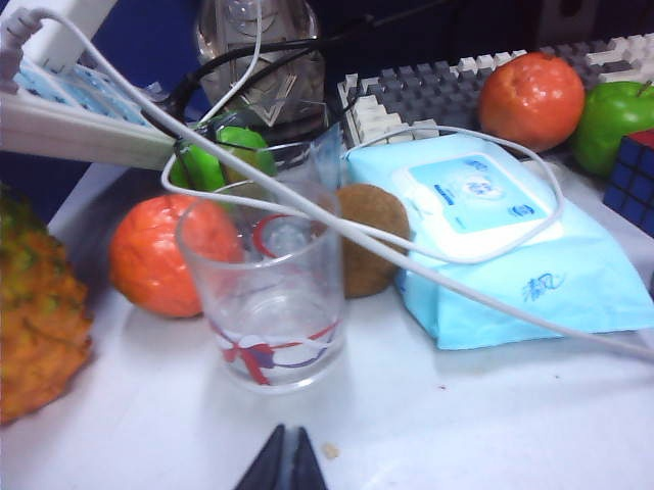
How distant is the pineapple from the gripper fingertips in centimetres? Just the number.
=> 19.3
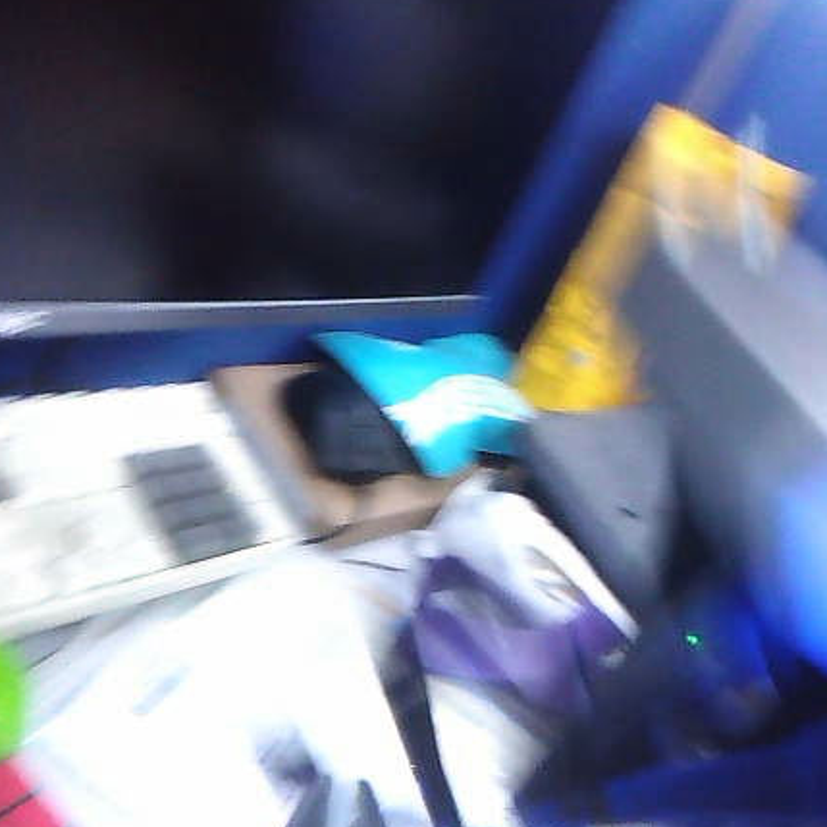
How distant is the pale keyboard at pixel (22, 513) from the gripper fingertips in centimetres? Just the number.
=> 40.2
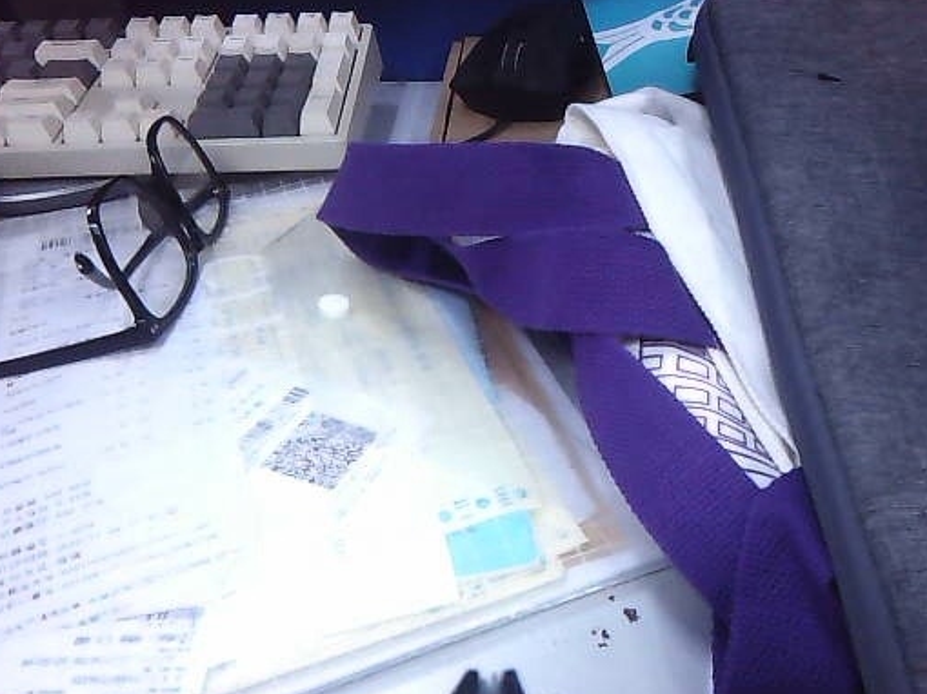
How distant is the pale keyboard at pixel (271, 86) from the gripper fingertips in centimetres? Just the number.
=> 43.8
